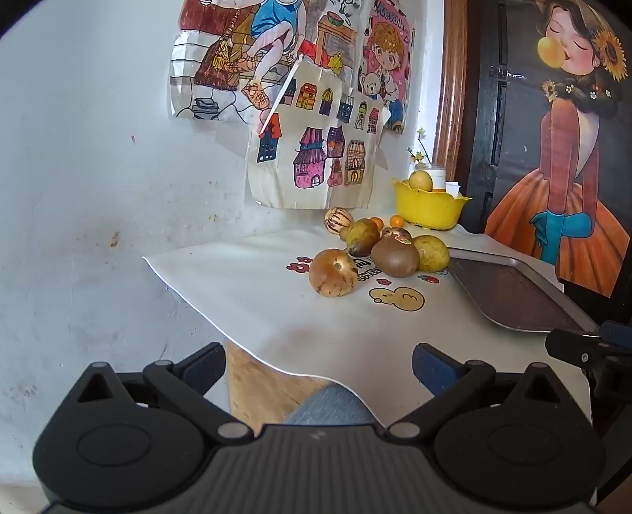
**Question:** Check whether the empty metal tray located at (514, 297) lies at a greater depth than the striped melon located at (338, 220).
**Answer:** no

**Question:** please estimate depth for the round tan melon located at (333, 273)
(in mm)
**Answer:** 282 mm

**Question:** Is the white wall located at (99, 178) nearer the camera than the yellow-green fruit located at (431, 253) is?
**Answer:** yes

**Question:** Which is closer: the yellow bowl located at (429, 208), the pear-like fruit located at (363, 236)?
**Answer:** the pear-like fruit

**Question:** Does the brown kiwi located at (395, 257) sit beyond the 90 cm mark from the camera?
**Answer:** no

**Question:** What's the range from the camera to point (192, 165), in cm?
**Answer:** 34.2 cm

